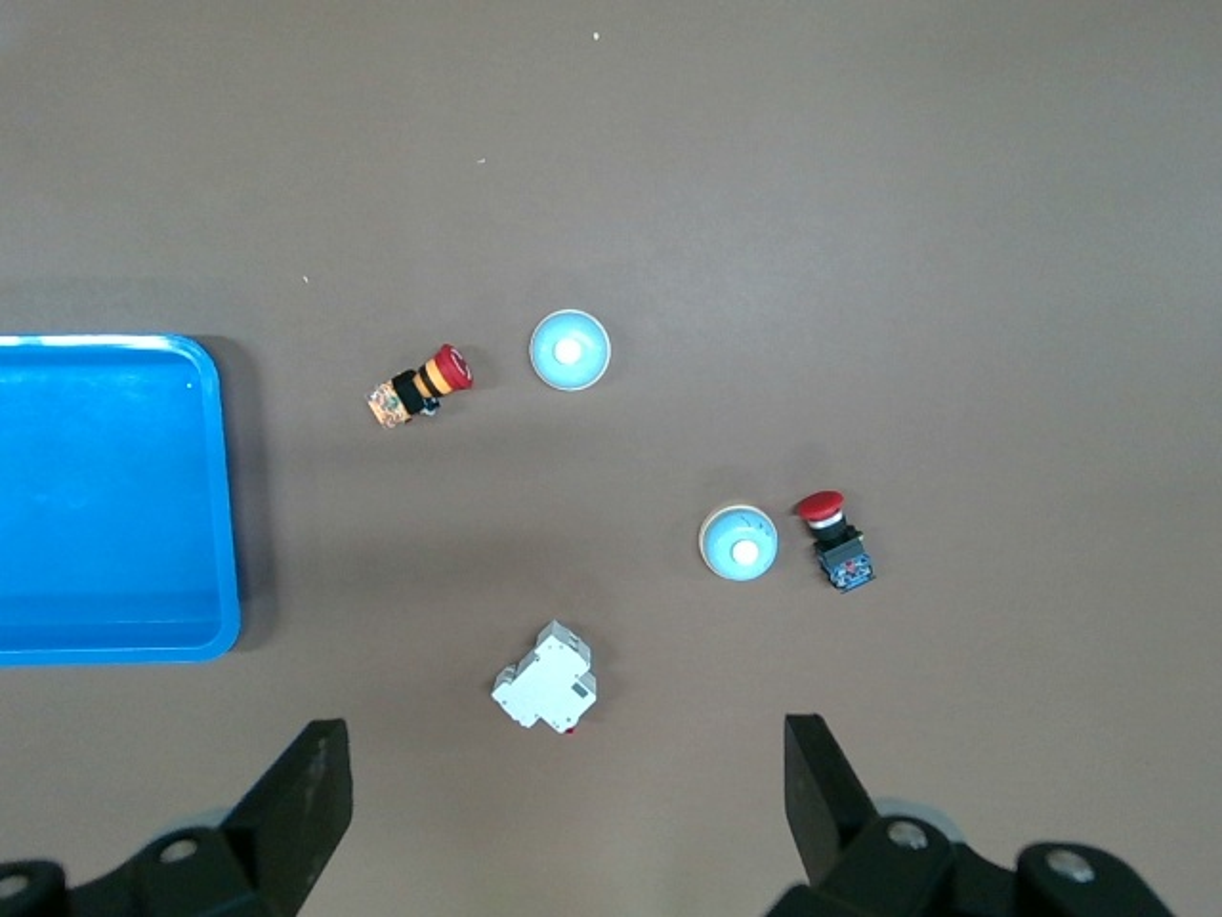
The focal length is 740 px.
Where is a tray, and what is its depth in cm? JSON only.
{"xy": [117, 526], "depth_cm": 60.7}
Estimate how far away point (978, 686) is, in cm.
64.6
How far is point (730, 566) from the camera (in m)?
0.594
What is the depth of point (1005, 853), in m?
0.671
